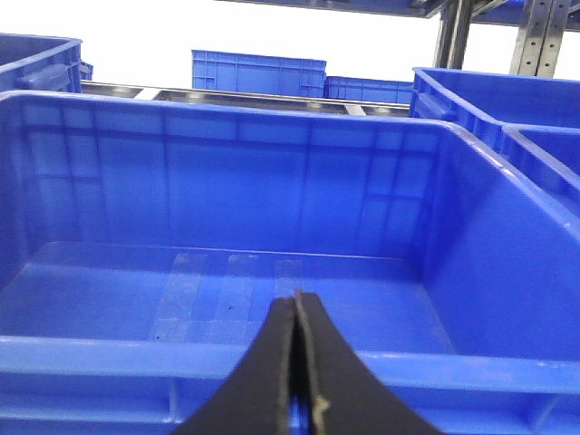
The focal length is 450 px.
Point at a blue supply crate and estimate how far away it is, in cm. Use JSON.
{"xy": [220, 72], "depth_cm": 143.4}
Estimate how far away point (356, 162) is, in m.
0.446
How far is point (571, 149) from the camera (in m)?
0.450
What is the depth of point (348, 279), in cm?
46.2
